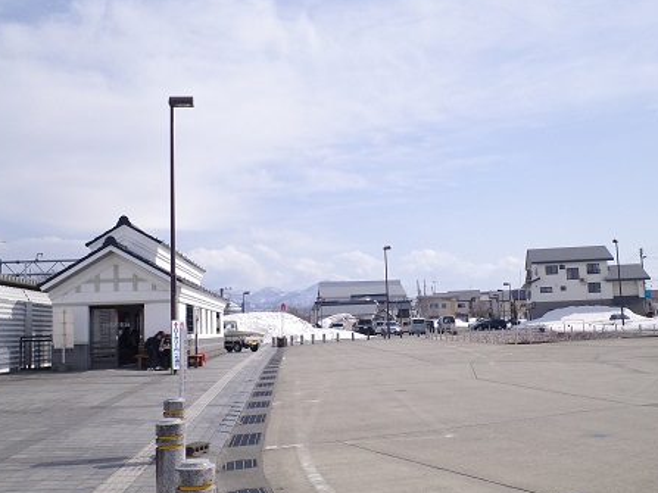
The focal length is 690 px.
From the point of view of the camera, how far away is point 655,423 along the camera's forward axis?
10.8 metres

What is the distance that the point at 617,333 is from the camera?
153 ft

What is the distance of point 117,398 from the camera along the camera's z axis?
711 inches

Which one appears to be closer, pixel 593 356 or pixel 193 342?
pixel 593 356

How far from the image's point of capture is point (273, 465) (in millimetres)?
9418

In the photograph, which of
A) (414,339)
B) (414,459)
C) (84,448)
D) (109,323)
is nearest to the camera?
(414,459)

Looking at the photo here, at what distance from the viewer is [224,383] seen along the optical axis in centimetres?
2238

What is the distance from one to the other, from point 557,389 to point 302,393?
6.49 metres

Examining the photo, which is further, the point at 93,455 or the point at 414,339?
the point at 414,339

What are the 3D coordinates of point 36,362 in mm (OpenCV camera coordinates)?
(-11836, 4710, 28687)

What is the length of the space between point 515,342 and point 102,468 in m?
36.1

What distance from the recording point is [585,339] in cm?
4284

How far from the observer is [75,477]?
8.95 metres

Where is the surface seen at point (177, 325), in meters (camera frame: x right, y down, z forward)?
(-2.67, 1.41, 12.39)

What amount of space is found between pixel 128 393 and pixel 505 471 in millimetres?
13402

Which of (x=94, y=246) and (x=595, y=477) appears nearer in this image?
(x=595, y=477)

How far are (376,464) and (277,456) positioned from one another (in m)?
1.71

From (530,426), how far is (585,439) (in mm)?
1469

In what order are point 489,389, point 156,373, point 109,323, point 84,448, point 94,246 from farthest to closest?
point 94,246 > point 109,323 > point 156,373 > point 489,389 > point 84,448

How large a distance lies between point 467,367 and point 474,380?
503 cm

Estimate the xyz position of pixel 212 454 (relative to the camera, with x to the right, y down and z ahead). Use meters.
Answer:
(-1.76, 3.15, 10.65)

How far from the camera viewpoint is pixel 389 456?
939cm

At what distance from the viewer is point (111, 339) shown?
103 feet
